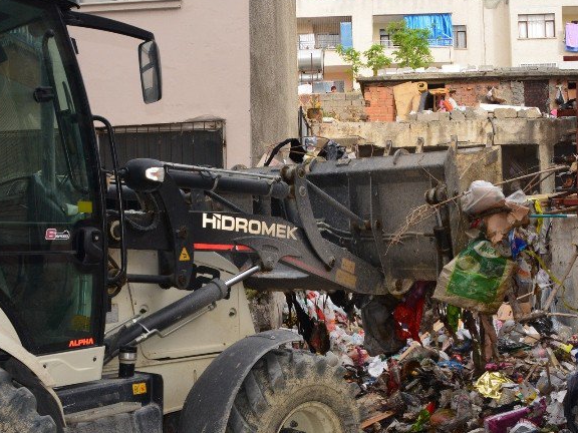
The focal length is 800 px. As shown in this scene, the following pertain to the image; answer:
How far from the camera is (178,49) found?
902cm

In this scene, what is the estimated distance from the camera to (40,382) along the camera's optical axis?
3020 mm

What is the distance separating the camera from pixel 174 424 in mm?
4273

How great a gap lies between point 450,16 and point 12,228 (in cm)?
4338

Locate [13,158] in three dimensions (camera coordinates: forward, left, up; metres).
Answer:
(3.31, 1.12, 0.23)

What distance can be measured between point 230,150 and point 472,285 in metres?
4.22

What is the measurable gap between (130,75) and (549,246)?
379 inches

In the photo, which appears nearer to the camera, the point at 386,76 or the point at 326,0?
the point at 386,76

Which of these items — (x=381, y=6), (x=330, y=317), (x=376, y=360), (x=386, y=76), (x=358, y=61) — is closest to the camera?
(x=376, y=360)

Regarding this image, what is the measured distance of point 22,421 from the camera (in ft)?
9.15

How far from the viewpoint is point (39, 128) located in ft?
11.3

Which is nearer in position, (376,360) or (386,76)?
(376,360)

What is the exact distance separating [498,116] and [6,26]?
1951cm

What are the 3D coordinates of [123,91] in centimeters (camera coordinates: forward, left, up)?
(915, 186, 141)

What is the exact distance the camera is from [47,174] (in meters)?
3.45

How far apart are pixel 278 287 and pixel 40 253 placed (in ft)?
6.43

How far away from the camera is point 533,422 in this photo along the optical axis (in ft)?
20.4

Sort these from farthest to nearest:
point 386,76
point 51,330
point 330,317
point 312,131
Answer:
point 386,76 → point 312,131 → point 330,317 → point 51,330

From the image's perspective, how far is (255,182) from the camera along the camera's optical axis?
4.68 meters

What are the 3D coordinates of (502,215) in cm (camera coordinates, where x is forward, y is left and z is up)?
(537, -146, 0)

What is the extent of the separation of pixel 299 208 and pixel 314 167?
938mm

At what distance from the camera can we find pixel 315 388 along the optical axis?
14.2 ft

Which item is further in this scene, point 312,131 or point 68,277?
point 312,131
